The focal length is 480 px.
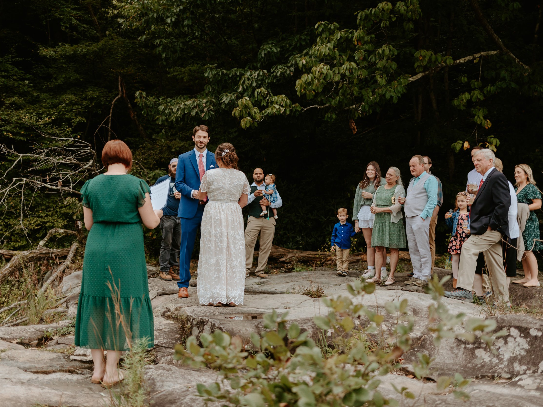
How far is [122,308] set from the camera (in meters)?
3.52

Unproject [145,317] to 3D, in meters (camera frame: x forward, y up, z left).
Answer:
(3.65, -0.86, 0.96)

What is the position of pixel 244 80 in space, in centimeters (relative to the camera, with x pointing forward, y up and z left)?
(1025, 262, 58)

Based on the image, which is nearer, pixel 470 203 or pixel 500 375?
pixel 500 375

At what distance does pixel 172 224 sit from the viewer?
27.9 feet

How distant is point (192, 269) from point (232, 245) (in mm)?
4740

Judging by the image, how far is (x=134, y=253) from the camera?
3641 mm

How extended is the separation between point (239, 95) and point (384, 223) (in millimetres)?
4591

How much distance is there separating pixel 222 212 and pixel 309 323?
184 centimetres

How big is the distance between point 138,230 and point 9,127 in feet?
39.8

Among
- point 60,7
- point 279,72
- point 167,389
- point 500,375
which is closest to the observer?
point 167,389

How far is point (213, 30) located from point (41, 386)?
37.0ft

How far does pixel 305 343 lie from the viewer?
6.54 ft

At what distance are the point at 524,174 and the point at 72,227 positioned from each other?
11805mm

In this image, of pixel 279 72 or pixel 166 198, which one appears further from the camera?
pixel 279 72

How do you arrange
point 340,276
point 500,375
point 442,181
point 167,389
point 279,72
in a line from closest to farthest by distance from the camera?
point 167,389 < point 500,375 < point 340,276 < point 279,72 < point 442,181

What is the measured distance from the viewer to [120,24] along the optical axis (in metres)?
15.5

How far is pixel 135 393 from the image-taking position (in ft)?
9.44

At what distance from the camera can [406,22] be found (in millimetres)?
9450

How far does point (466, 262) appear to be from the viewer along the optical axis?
579 cm

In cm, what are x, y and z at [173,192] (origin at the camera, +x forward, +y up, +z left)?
(827, 18, 168)

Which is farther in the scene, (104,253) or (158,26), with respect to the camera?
(158,26)

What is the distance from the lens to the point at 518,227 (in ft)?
19.3
